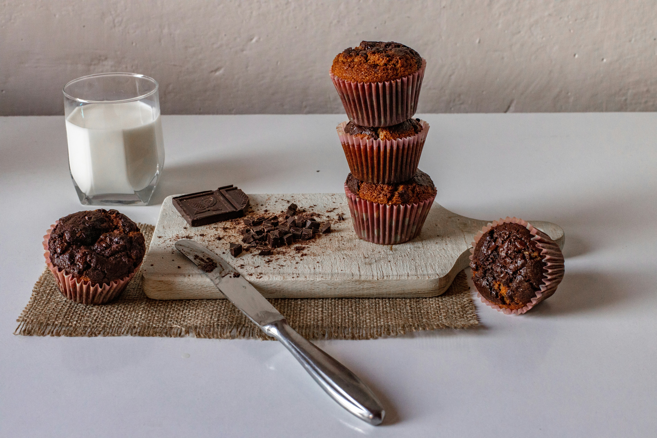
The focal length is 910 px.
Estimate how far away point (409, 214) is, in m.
0.69
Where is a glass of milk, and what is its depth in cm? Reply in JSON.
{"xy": [113, 137], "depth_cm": 76.0}
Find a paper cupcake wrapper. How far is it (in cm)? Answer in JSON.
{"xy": [380, 99], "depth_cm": 64.7}
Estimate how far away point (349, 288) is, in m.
0.67
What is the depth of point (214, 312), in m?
0.65
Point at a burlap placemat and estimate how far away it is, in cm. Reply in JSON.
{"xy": [231, 319], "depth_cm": 64.2}
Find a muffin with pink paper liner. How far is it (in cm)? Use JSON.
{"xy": [93, 255], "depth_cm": 63.9}
